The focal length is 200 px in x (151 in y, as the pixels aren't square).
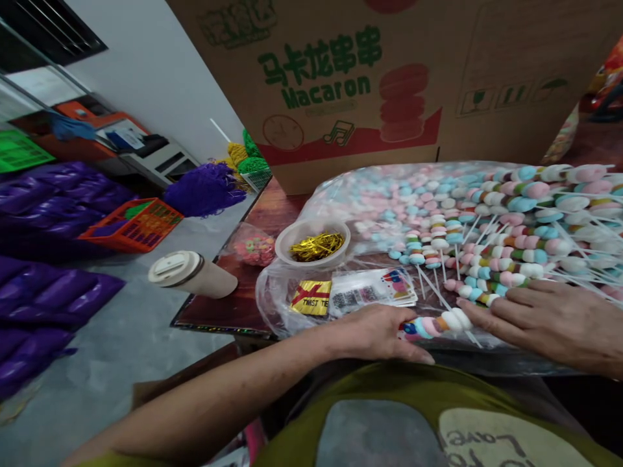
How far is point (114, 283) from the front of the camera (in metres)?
1.879

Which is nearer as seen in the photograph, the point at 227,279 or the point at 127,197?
the point at 227,279

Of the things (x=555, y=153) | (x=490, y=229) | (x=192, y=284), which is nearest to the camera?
(x=490, y=229)

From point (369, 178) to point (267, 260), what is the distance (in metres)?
0.356

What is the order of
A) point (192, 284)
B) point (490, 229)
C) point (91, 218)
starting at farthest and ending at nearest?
point (91, 218) > point (192, 284) > point (490, 229)

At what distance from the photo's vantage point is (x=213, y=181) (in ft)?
6.498

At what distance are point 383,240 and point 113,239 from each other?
2.301 metres

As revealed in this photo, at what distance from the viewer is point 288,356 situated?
201 millimetres

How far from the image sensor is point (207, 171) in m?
2.039

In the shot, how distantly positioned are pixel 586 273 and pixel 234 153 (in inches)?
87.29

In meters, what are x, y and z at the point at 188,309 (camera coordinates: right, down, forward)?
(-0.267, 0.222, 0.489)

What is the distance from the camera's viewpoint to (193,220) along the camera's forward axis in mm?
2171

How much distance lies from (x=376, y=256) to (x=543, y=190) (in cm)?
29.1

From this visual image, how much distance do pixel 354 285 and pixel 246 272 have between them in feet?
0.890

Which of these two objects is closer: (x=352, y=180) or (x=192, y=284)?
(x=192, y=284)

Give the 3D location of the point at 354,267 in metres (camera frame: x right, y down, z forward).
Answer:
(0.093, 0.094, 0.420)

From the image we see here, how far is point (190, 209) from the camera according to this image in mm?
2176

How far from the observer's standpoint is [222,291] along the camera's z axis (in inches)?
17.96

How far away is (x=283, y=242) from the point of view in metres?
0.480

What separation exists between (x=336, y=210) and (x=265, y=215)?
25.3 centimetres

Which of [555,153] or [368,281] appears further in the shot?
[555,153]

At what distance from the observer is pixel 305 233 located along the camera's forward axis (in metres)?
0.520

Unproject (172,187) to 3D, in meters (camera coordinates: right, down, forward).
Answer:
(-1.391, -0.613, 2.301)
